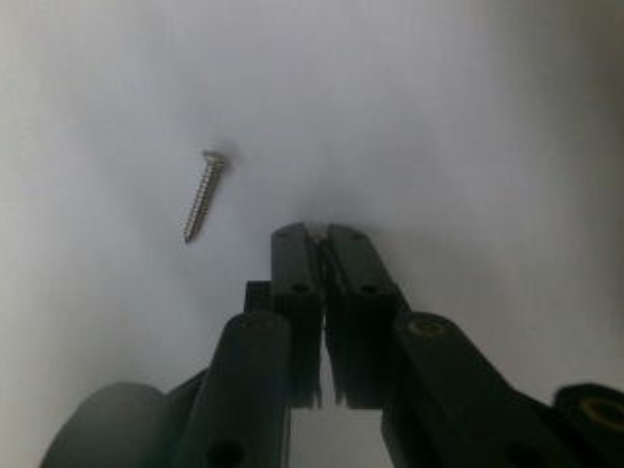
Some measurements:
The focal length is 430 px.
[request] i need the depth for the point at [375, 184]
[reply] ~10.7 cm
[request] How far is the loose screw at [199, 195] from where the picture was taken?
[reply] ~10.7 cm
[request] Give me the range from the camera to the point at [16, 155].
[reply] ~10.4 cm
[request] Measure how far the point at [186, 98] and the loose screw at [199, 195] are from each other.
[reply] ~2.4 cm
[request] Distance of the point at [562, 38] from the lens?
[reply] ~9.8 cm
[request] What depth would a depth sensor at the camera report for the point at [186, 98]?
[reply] ~10.1 cm
